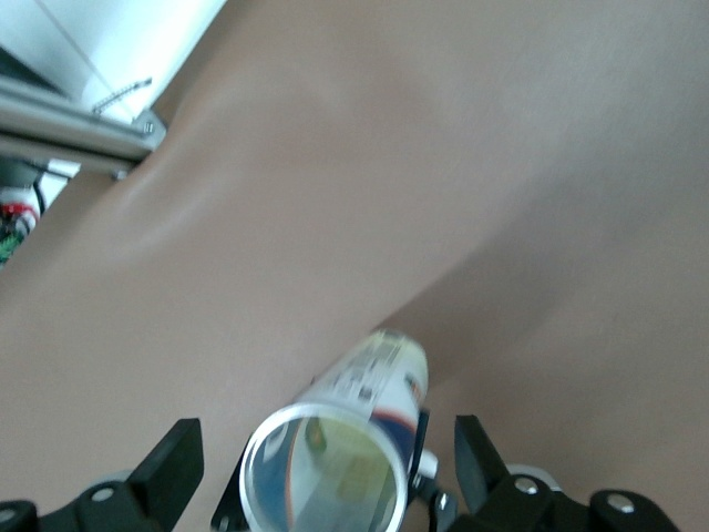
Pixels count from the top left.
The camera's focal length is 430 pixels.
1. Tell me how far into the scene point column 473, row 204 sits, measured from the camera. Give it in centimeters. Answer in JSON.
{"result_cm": 36.0}
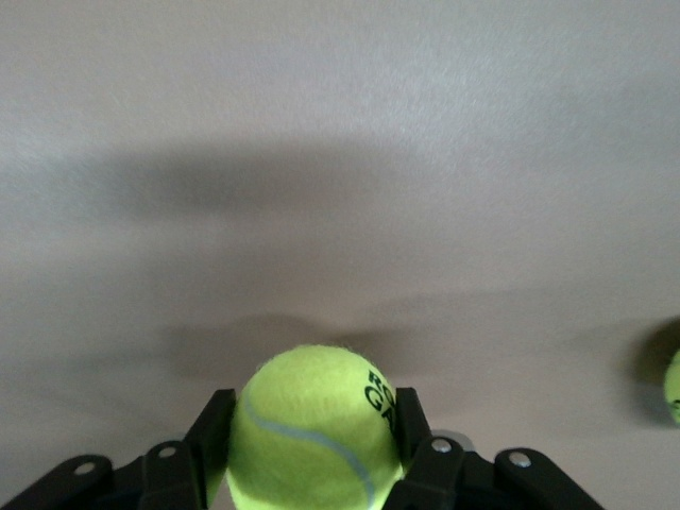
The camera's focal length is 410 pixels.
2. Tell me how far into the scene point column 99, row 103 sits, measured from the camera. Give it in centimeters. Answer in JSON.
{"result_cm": 17.0}
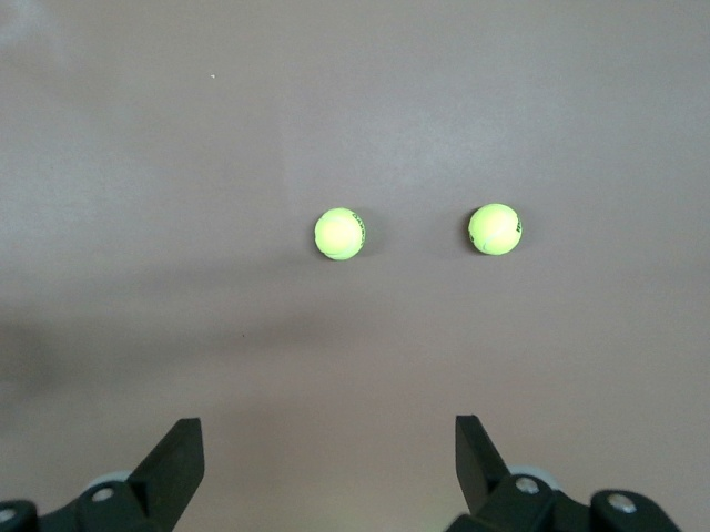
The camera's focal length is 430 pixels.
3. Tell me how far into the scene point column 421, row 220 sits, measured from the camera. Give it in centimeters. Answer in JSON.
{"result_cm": 59.9}
